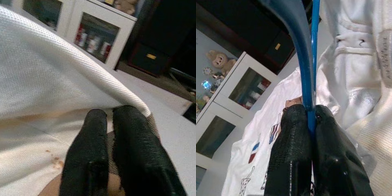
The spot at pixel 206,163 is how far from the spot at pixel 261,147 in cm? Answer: About 83.9 cm apart.
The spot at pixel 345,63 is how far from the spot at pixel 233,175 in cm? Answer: Around 39.1 cm, point to point.
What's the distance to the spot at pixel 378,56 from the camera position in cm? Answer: 15.6 cm.
